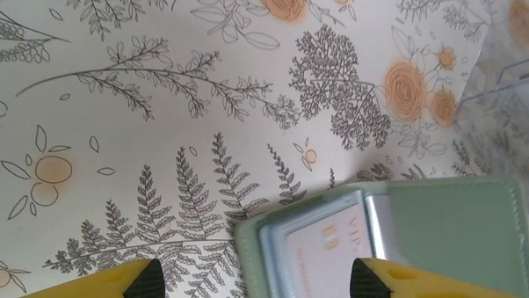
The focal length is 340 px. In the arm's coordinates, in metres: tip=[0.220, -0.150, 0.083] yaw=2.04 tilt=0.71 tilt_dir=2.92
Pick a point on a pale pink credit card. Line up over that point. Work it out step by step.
Pale pink credit card: at (322, 250)
Where the gripper would land: (181, 235)
Offset right in the picture ≈ 0.074 m
Offset up in the picture ≈ -0.013 m
Picture right, in the arm's axes = (cos(yaw), sin(yaw)) = (cos(2.04), sin(2.04)) = (-0.452, 0.892)
Picture up, in the arm's axes = (-sin(yaw), cos(yaw)) = (-0.892, -0.452)
Move = offset right × picture right + offset up × picture up = 0.074 × (-0.452, 0.892) + (-0.013) × (-0.892, -0.452) = (-0.022, 0.072) m
Target = tip + move = (0.220, -0.150) + (-0.022, 0.072) = (0.198, -0.078) m
Distance to move = √((-0.022)² + 0.072²) = 0.075 m
Already lined up (within 0.02 m)? 0.075 ≥ 0.02, so no
